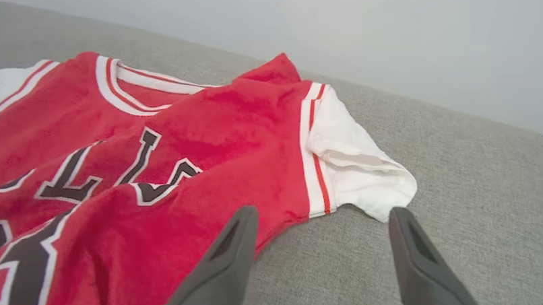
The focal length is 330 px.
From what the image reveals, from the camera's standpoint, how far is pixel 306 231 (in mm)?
217

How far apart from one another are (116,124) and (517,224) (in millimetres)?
316

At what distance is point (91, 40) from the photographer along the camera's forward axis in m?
0.393

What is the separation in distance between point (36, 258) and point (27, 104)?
6.86 inches

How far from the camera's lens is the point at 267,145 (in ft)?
0.834

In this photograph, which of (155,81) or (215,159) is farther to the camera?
(155,81)

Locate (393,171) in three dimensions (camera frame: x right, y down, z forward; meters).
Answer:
(0.088, 0.014, 0.233)

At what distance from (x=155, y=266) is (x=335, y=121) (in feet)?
0.545

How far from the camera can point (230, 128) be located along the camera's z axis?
26.2cm

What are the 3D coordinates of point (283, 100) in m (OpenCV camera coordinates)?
(0.011, -0.044, 0.289)

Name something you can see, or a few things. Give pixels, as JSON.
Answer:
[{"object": "garment", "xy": [90, 138]}]

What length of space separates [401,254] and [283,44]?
0.503 meters

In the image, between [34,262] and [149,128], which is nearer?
[34,262]

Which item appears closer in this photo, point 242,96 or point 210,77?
point 242,96

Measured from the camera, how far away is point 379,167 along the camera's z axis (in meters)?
0.235

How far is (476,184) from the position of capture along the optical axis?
251 millimetres

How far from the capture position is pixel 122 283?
17.1 cm

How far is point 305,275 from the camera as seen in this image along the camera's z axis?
0.198 meters
